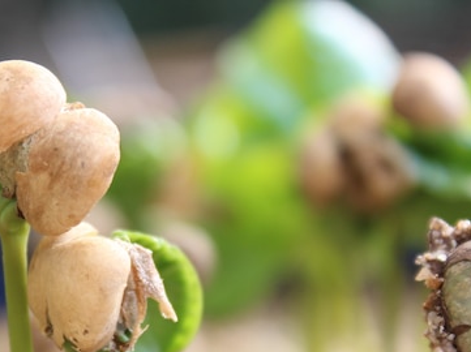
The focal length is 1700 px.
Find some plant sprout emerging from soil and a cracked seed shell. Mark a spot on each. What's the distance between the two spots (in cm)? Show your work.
Plant sprout emerging from soil: at (385, 181), depth ≈ 19.1 cm
Cracked seed shell: at (93, 291), depth ≈ 14.0 cm
Difference across the image ≈ 3.5 cm
Depth difference = 19.1 - 14.0 = 5.1 cm
Distance = √(difference across the image² + depth difference²) = √(3.5² + 5.1²) = 6.2 cm
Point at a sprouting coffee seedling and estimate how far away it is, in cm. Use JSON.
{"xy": [33, 141], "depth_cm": 14.2}
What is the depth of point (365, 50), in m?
0.237
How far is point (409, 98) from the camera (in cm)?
18.5
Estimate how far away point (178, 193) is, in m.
0.239
